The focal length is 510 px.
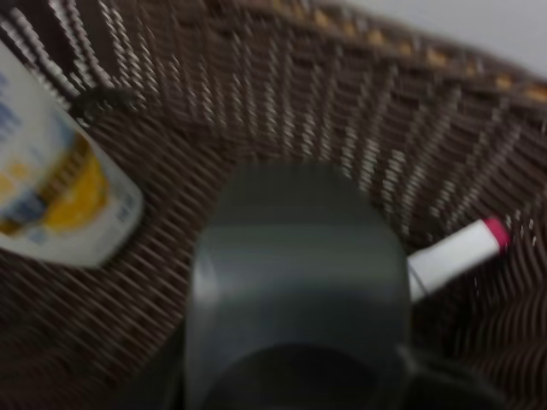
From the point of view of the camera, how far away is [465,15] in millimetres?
265

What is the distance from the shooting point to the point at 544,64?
25.7 centimetres
